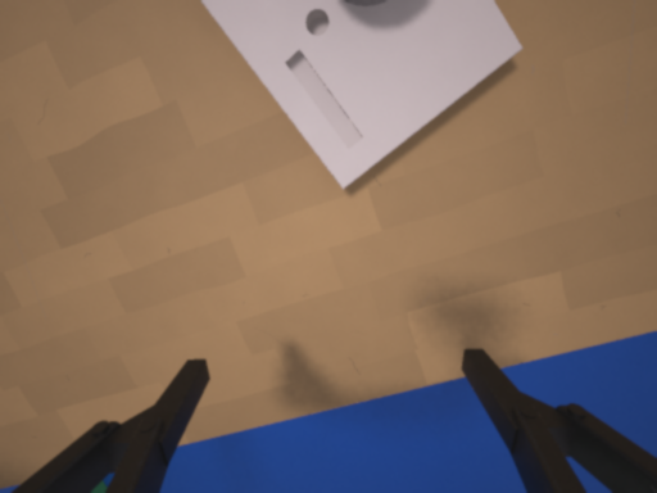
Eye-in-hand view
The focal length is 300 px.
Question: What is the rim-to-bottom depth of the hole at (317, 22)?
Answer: approximately 0.008 m

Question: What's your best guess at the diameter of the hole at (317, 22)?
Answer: approximately 0.012 m

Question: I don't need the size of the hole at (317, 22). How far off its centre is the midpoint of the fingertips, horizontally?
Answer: approximately 0.151 m

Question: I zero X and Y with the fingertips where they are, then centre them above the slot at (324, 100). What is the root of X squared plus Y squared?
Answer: approximately 0.116 m

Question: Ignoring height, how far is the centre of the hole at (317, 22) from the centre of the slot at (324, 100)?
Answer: approximately 0.036 m

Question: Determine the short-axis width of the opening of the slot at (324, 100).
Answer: approximately 0.010 m

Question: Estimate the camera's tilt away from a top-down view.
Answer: approximately 14°

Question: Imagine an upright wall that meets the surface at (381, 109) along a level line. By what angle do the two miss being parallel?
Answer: approximately 90°

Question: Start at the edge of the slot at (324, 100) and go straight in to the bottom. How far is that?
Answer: approximately 0.005 m

